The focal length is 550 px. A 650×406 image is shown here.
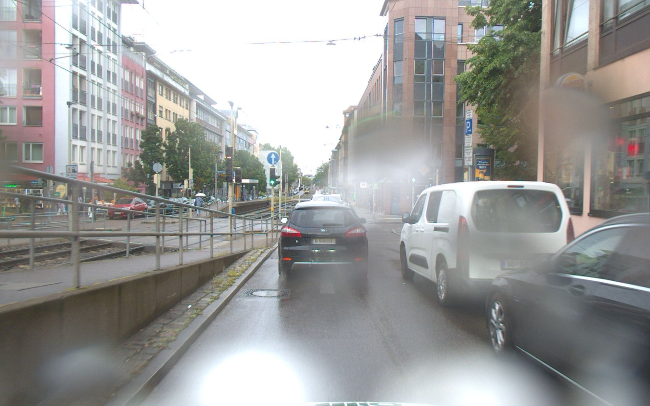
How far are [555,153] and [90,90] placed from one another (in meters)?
45.0

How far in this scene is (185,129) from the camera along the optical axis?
71475mm

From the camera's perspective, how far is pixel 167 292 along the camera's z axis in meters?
6.81

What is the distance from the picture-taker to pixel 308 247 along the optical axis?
9900 mm

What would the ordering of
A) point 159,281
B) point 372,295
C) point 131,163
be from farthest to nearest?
point 131,163 > point 372,295 > point 159,281

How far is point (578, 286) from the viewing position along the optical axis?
157 inches

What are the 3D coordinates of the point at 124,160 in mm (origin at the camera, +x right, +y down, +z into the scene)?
(-22202, -4076, 58945)

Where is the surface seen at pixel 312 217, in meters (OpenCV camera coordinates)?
(-0.33, 0.31, 10.03)

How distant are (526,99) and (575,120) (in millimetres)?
9398

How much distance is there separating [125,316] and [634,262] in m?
4.40

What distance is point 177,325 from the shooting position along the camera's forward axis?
6.31 meters

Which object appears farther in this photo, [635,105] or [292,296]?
[635,105]

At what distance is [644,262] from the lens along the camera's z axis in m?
3.41

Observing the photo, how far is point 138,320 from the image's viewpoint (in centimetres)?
567

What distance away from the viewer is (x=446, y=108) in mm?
45533

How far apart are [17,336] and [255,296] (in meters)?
5.25

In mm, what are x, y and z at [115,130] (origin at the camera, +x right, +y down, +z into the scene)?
(-21981, -6744, 56076)

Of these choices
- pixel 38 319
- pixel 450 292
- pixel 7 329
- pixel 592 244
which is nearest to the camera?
pixel 7 329

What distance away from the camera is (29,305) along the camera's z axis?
143 inches

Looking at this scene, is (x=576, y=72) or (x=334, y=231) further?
(x=576, y=72)

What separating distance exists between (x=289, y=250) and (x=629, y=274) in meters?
7.06

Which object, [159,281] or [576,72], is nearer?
[159,281]

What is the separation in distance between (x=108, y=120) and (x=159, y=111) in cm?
1841
